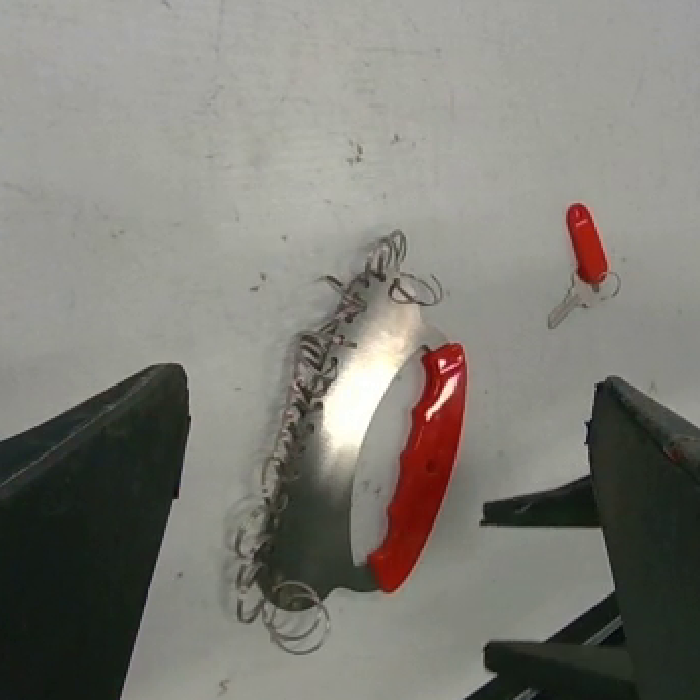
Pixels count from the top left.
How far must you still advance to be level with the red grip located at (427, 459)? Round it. 0.10 m.
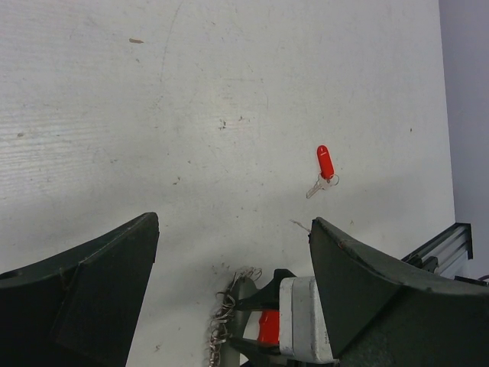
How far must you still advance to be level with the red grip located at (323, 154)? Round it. 0.22 m.
